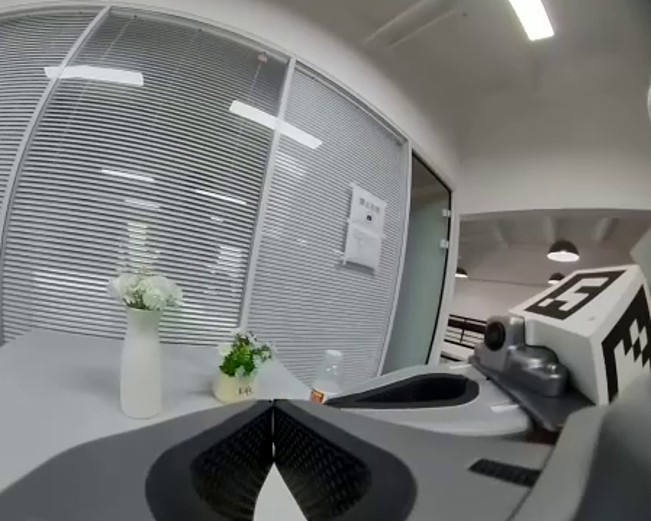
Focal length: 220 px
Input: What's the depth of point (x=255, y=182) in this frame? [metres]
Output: 0.983 metres or so.
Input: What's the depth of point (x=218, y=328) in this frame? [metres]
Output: 0.855 metres or so.
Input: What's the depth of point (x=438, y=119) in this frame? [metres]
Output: 2.216 metres or so.
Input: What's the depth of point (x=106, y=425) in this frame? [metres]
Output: 0.203 metres or so.
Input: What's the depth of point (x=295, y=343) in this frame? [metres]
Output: 1.109 metres or so.
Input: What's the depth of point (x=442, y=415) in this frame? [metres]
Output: 0.093 metres or so.
